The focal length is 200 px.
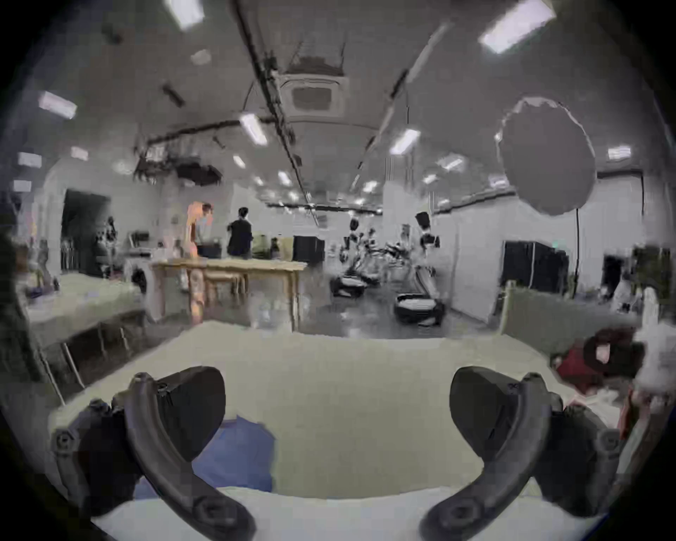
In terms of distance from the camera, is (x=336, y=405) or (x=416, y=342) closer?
(x=336, y=405)

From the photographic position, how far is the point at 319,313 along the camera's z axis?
2.872 m

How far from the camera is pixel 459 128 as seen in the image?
4.257 m

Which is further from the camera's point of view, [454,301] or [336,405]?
[454,301]

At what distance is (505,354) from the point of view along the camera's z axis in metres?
0.762

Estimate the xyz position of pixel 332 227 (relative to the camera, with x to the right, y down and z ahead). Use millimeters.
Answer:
(-250, -1797, 7985)

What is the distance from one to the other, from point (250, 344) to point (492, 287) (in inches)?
115.85

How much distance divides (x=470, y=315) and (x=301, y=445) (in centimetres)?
317.4

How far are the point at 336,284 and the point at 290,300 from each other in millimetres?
1996

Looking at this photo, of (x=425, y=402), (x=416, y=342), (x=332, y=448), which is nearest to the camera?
(x=332, y=448)

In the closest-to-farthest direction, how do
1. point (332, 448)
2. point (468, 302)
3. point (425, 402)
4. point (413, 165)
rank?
point (332, 448) → point (425, 402) → point (468, 302) → point (413, 165)

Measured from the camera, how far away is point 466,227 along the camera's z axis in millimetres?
2806

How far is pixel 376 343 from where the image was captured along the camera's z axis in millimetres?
1008

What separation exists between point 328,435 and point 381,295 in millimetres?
3831

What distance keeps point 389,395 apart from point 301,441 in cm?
34.0

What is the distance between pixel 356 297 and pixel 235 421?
11.451 feet

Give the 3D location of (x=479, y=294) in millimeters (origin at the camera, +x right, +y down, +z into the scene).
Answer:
(2118, 357, 2529)

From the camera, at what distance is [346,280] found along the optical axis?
12.358 ft

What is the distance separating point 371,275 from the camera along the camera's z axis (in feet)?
15.924

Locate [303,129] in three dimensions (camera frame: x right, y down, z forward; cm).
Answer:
(-116.4, -477.6, 557.2)

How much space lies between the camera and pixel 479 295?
2.508 metres

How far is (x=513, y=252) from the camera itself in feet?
10.215

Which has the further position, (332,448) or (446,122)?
(446,122)
